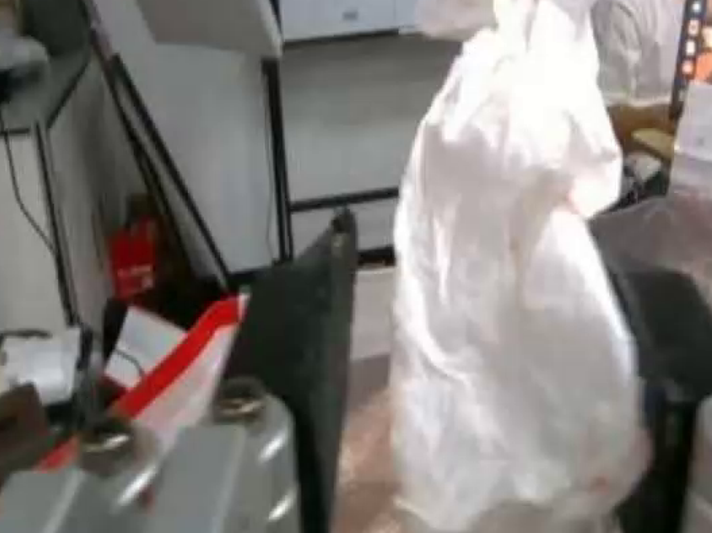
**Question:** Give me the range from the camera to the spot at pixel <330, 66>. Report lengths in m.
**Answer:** About 2.88 m.

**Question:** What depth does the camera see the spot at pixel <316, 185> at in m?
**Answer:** Roughly 3.03 m.

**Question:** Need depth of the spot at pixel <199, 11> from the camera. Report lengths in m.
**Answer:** Estimated at 1.67 m.

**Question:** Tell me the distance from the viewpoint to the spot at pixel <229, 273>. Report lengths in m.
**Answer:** Around 2.96 m.

